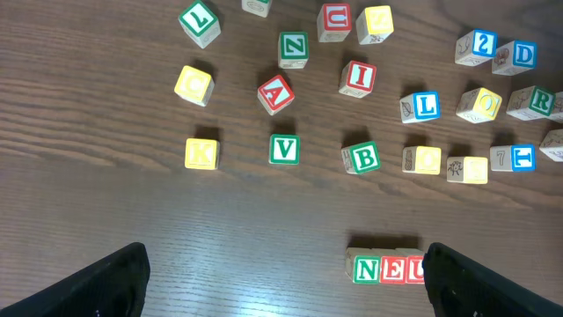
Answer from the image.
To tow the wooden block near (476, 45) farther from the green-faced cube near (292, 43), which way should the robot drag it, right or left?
Right
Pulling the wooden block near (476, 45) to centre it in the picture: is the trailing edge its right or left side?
Right
